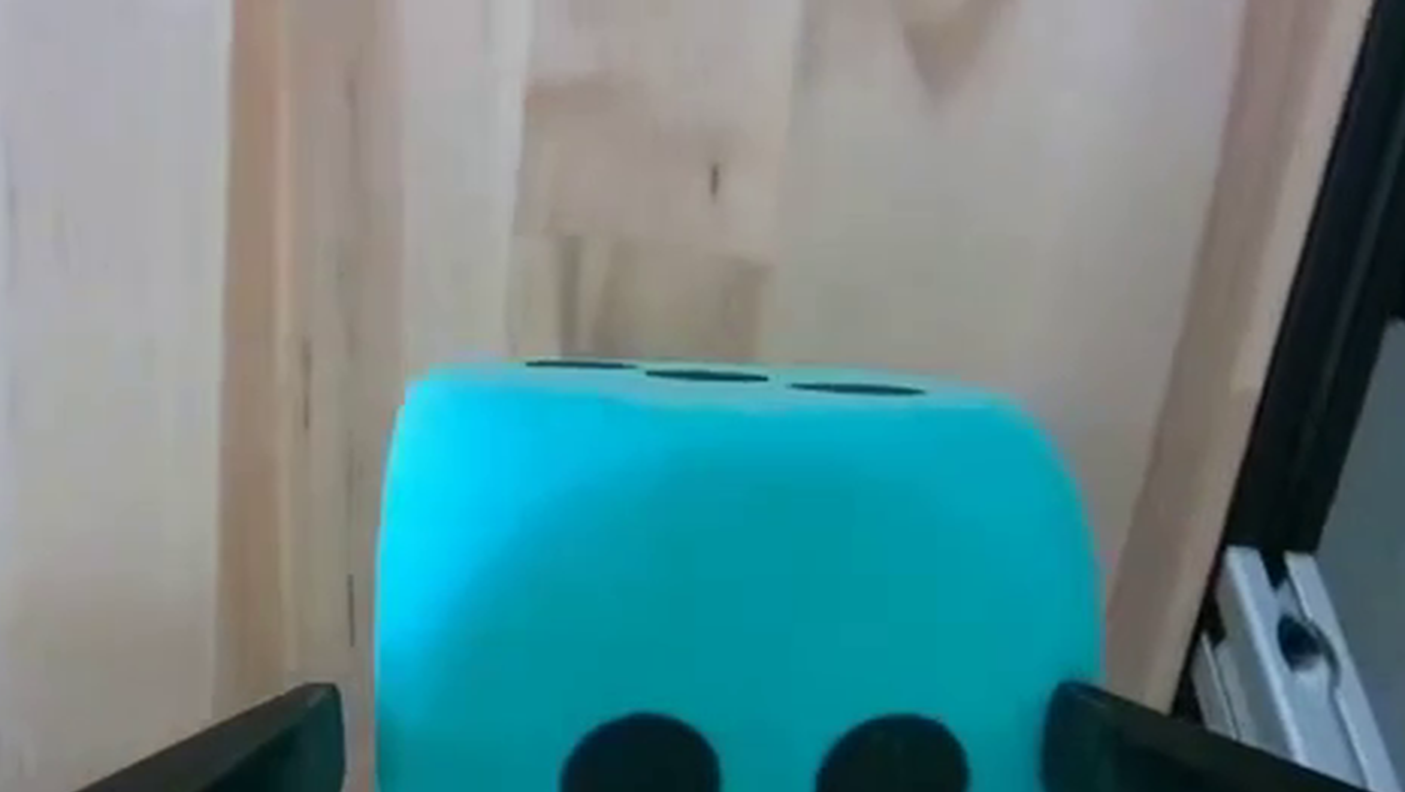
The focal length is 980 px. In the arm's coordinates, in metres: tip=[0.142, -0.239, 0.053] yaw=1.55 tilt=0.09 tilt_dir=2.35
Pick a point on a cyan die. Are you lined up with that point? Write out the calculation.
Cyan die: pixel (741, 609)
Where the gripper would land: (697, 716)
Offset right in the image ≈ 0.003 m
Offset up in the image ≈ 0.016 m
Image right, in the arm's axes = (cos(yaw), sin(yaw)) = (cos(1.55), sin(1.55)) = (0.021, 1.000)
Image up, in the arm's axes = (-sin(yaw), cos(yaw)) = (-1.000, 0.021)
Move = offset right × image right + offset up × image up = 0.003 × (0.021, 1.000) + 0.016 × (-1.000, 0.021) = (-0.016, 0.003) m
Target = tip + move = (0.142, -0.239) + (-0.016, 0.003) = (0.126, -0.236) m
Distance to move = √((-0.016)² + 0.003²) = 0.016 m
Lined up (within 0.02 m)? 0.016 < 0.02, so yes
